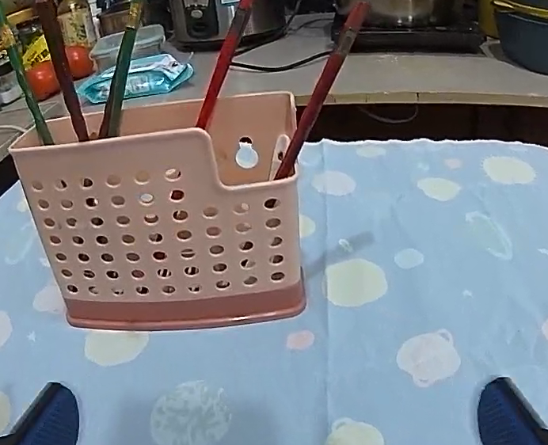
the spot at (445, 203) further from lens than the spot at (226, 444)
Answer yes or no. yes
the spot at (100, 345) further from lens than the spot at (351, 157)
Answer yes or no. no
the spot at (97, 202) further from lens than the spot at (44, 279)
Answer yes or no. no
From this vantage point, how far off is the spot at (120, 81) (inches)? The spot at (120, 81) sits about 12.4 in away.
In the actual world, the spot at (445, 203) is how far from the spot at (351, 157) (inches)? I get 5.3 in.
